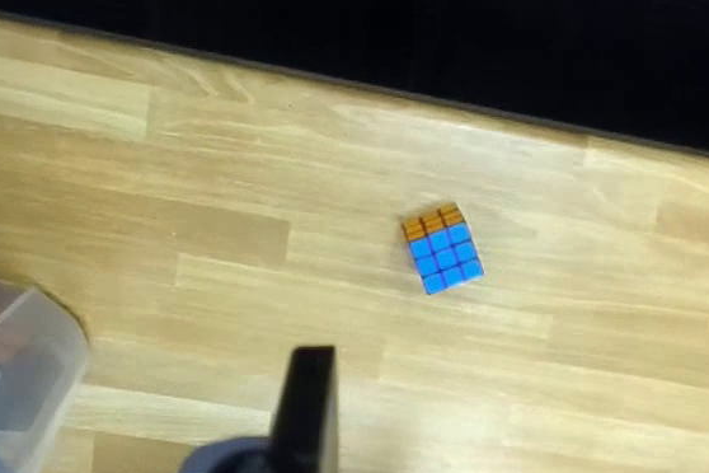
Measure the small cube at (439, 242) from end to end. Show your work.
Real span ≈ 3.9 cm
Opposite edges: (429, 212), (455, 285)
Span in pixels = √((455 - 429)² + (285 - 212)²) = 77 px
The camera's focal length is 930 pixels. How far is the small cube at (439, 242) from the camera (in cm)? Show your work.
Distance = focal length × real span / span in pixels = 930 × 3.9 / 77 = 47.1 cm
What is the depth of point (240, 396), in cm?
50.6
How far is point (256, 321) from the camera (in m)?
0.49
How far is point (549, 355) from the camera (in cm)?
50.6
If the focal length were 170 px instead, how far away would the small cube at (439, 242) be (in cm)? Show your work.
Distance = focal length × real span / span in pixels = 170 × 3.9 / 77 = 8.6 cm
